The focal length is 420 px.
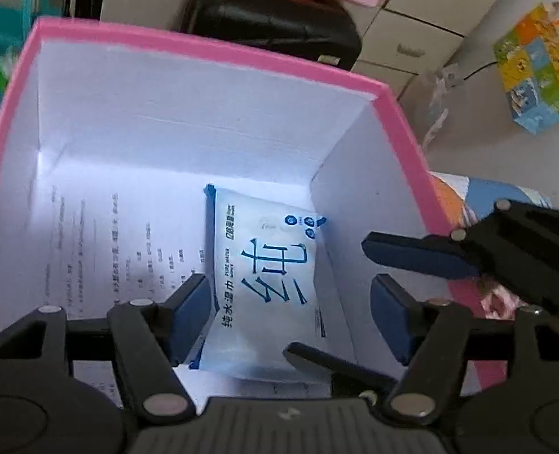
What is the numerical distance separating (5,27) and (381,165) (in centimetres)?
87.3

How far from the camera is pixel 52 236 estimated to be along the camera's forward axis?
0.724ft

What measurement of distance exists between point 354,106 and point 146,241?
152 mm

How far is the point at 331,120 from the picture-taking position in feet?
0.844

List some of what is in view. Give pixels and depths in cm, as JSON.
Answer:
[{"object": "pink box", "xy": [5, 151], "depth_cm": 13.8}, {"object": "white-and-blue wet-wipe pack", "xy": [264, 281], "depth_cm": 24.2}, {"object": "printed paper sheet", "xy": [101, 243], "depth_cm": 23.4}, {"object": "black suitcase", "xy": [271, 16], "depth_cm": 71.1}]

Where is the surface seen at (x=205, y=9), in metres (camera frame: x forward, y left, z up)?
(0.679, 0.136, 0.389)

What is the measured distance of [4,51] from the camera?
668 mm

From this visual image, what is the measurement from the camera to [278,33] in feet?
2.396

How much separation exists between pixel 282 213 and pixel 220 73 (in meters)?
0.100

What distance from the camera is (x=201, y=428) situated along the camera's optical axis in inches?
2.20

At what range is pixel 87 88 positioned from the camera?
0.201m

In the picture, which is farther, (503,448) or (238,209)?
(238,209)

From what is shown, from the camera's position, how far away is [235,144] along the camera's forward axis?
0.263 metres

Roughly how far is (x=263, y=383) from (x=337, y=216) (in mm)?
122

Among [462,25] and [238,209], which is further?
[462,25]

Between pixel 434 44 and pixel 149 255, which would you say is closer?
pixel 149 255

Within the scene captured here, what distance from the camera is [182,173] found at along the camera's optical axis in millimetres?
279

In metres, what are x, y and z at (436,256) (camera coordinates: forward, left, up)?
(0.174, -0.068, -0.014)
